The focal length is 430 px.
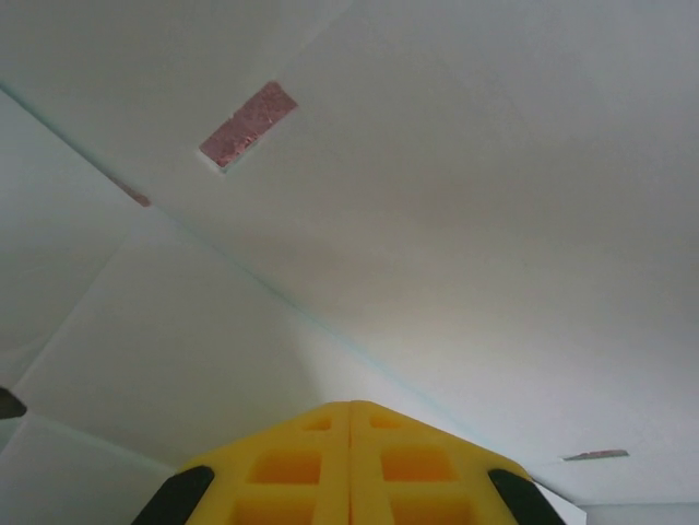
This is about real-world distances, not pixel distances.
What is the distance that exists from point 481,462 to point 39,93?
4.00 inches

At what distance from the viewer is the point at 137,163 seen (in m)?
0.091

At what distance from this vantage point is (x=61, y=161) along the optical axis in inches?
3.15

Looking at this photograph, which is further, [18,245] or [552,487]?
[552,487]

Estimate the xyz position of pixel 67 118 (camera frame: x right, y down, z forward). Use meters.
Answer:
(-0.055, -0.029, 0.084)

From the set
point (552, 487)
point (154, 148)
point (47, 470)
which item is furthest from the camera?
point (552, 487)

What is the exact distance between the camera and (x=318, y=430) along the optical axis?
7.7 centimetres

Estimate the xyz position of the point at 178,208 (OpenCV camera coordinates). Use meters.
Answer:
(-0.038, -0.013, 0.098)

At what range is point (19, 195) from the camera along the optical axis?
7.3 centimetres

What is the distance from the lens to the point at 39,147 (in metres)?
0.078

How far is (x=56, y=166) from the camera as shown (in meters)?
0.079

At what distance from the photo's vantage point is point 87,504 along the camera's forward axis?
70mm

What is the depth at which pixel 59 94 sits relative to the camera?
0.081 m

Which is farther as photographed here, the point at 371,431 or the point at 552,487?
the point at 552,487

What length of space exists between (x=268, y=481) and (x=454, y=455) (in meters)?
0.031

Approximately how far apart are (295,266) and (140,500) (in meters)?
0.058

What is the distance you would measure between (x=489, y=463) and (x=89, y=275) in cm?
7.6

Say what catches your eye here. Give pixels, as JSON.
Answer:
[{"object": "paper box", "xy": [437, 219]}]
